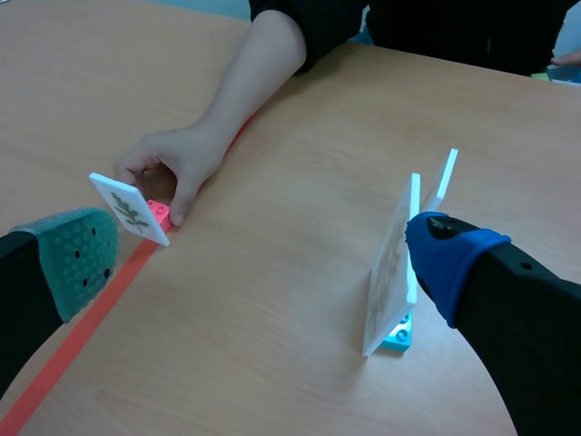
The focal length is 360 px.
Tell me if the surface at (232, 319) is beyond 8 inches from the camera. Answer: Yes.
How far away from the viewer does the surface at (267, 411) sit? Answer: About 11.6 inches.
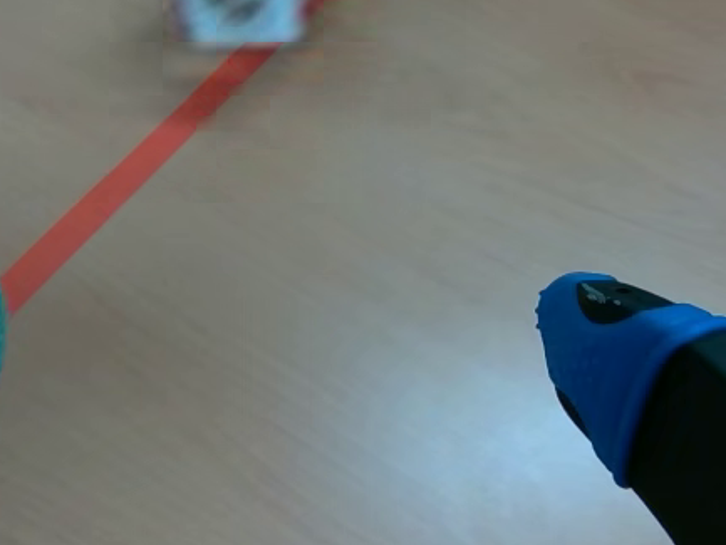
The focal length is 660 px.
Tell me if the surface at (487, 269) is beyond 20 inches from the camera. Answer: No.
How far away from the viewer does the surface at (220, 415) sit? Answer: About 11.5 inches.
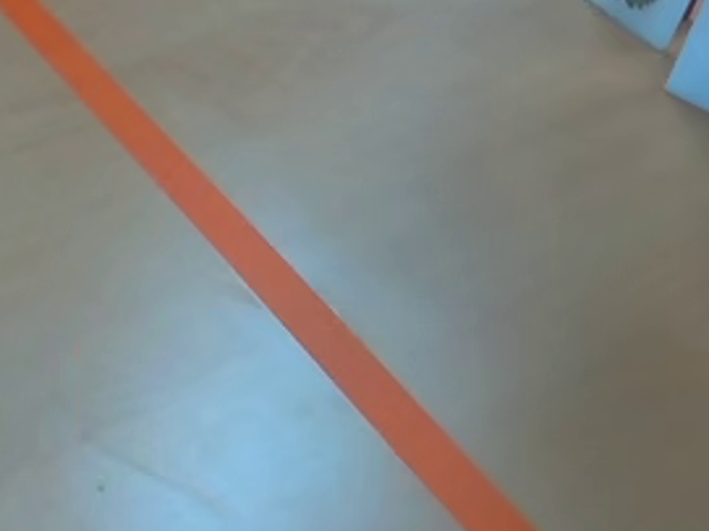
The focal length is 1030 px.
Tell me if the surface at (71, 155) is beyond 7.6 inches from the camera. Answer: Yes.
How far away from the viewer does the surface at (482, 90) sit? Answer: About 19.5 inches.
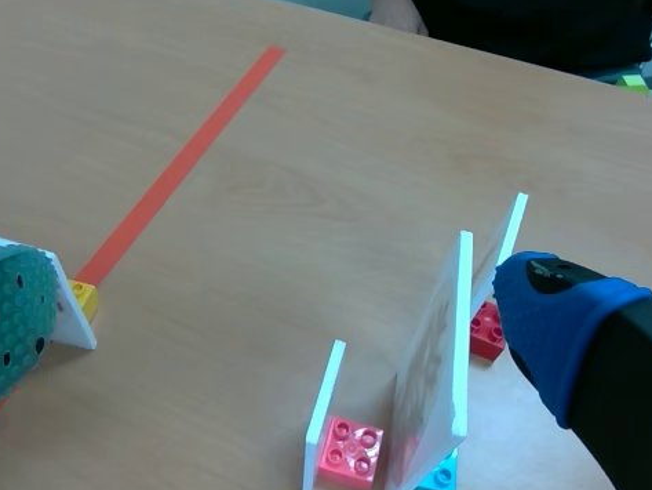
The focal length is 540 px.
Tell me if the surface at (520, 112) is beyond 12 inches from the camera. Answer: Yes.
How far away from the viewer does the surface at (615, 315) sit? Answer: About 3.4 inches.
